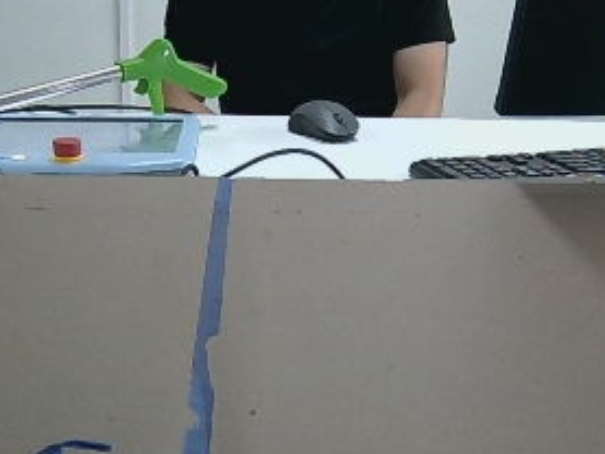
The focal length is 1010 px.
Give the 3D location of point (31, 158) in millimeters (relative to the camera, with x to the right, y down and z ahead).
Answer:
(-275, -70, 1028)

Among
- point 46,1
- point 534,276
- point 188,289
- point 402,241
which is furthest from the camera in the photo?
point 46,1

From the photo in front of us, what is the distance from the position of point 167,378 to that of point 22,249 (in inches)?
7.23

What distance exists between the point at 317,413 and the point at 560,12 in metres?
0.464

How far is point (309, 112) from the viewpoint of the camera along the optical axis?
51.13 inches

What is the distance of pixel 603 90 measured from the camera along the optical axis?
0.800 metres

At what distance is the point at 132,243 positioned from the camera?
0.582 metres

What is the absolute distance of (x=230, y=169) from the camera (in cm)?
114.0

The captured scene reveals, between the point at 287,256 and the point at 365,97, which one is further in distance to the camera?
the point at 365,97

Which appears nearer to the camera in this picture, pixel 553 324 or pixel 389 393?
pixel 389 393

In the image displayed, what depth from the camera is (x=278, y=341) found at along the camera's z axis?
1.518 feet

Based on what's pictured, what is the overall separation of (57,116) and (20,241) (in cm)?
65.6

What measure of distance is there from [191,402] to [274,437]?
43 mm

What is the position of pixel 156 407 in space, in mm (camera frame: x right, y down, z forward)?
(-59, 72, 400)

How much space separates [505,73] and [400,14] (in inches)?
37.80

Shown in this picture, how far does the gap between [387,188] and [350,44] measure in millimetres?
1033

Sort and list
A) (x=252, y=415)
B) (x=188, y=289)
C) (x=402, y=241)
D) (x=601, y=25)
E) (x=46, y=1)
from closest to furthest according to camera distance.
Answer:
(x=252, y=415)
(x=188, y=289)
(x=402, y=241)
(x=601, y=25)
(x=46, y=1)

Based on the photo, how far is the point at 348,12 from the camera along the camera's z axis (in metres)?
1.695

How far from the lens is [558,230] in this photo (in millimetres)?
631

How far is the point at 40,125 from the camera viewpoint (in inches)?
46.20

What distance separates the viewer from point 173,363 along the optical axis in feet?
1.432

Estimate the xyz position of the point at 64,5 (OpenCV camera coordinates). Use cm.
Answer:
(-59.4, -55.2, 254.2)

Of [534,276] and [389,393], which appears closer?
[389,393]
